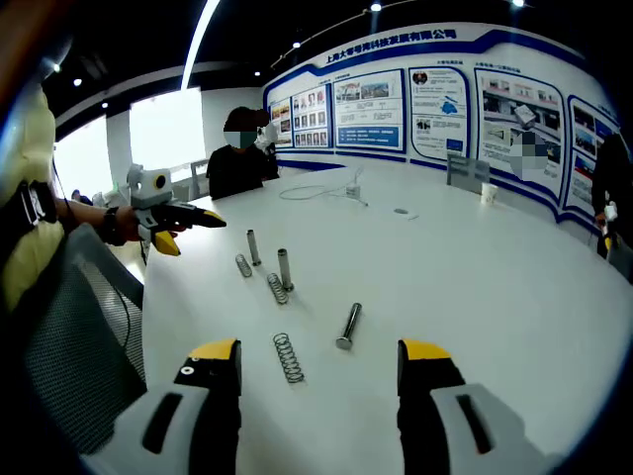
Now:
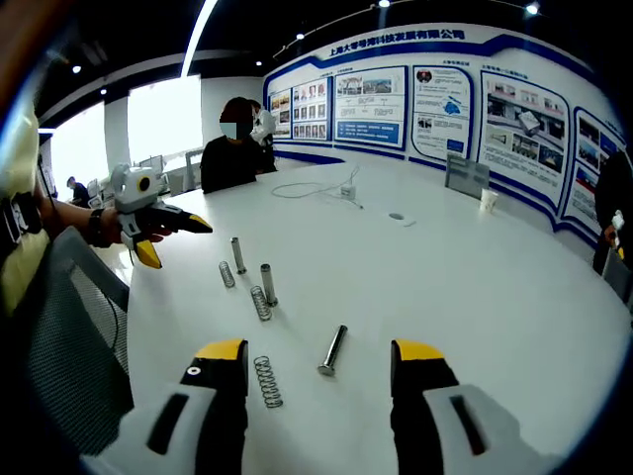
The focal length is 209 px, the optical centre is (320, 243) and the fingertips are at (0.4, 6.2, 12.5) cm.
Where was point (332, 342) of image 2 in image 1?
[348, 318]
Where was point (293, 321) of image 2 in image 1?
[308, 303]
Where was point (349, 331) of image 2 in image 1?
[363, 309]
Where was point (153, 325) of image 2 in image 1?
[170, 315]
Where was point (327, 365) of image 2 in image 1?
[345, 338]
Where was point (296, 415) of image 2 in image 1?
[314, 390]
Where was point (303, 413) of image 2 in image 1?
[321, 388]
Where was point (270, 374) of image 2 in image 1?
[290, 350]
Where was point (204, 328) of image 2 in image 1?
[221, 316]
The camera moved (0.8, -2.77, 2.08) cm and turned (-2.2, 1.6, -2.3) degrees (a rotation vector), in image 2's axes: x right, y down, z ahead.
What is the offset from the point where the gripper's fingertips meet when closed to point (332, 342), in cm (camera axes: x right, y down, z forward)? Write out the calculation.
In image 1: (348, 318)
Lens distortion: too large to triangulate
Estimated depth ≈ 19.8 cm
Right of the camera ≈ 1.3 cm
Down from the camera ≈ 10.2 cm
Offset = (right, down, depth) - fingertips = (1.3, 10.2, 19.8) - (0.4, 6.2, 12.5) = (0.9, 4.0, 7.3) cm
Between the fingers? no
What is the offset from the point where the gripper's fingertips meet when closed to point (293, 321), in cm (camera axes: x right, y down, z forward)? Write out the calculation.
In image 1: (308, 303)
Lens distortion: too large to triangulate
Estimated depth ≈ 23.2 cm
Right of the camera ≈ -3.2 cm
Down from the camera ≈ 9.1 cm
Offset = (right, down, depth) - fingertips = (-3.2, 9.1, 23.2) - (0.4, 6.2, 12.5) = (-3.6, 2.9, 10.7) cm
Between the fingers? no
